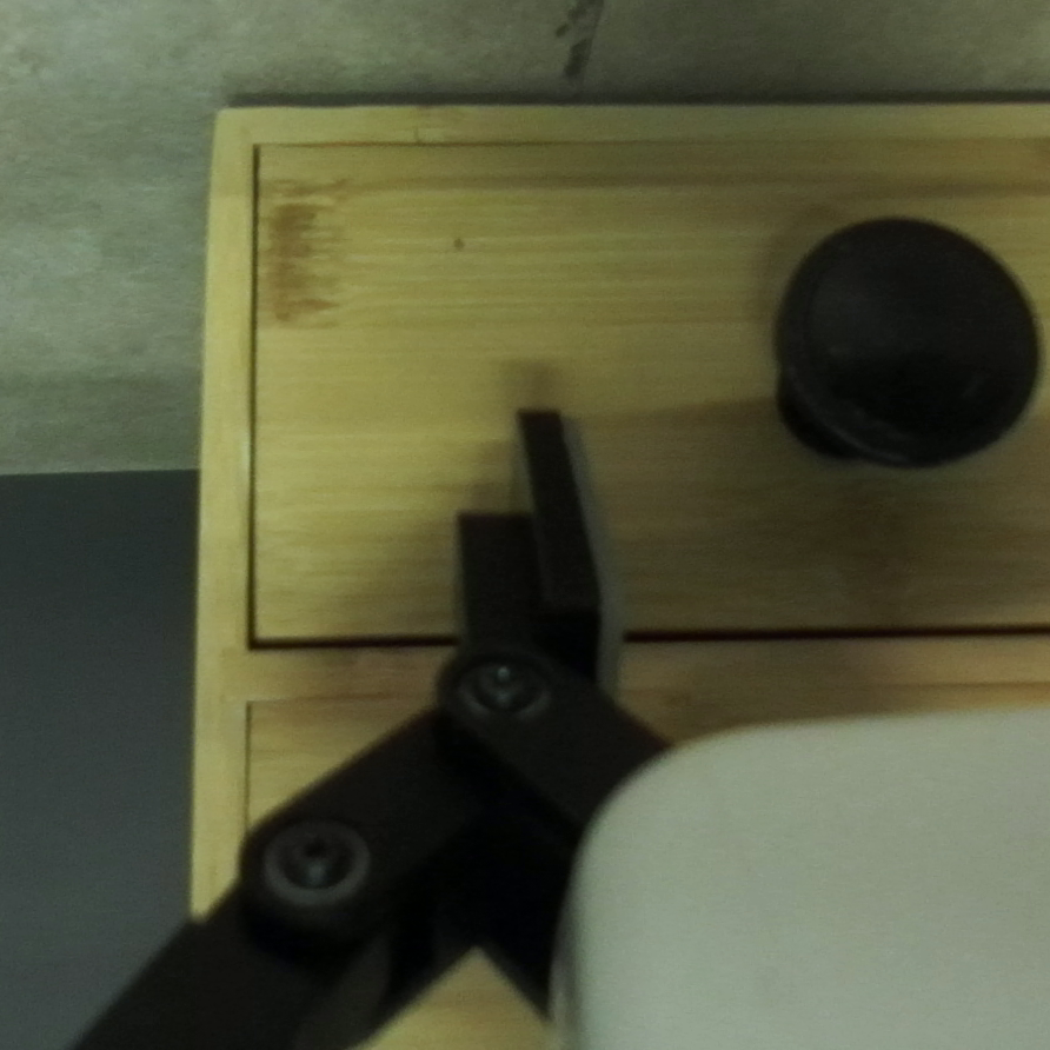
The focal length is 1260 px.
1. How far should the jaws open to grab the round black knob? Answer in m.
0.031 m
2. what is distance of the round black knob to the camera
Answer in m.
0.157 m
